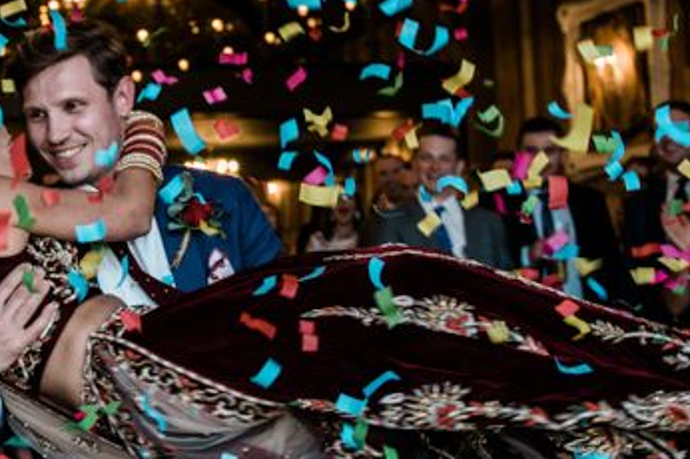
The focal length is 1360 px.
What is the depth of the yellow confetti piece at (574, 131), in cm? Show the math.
Opposite edges: (591, 106), (569, 152)
Physical size ≈ 9.4 cm
Size in pixels = √((591 − 569)² + (152 − 106)²) = 51 px
Depth = focal length × physical size ÷ size in pixels = 1360 × 9.4 ÷ 51 = 250.7 cm
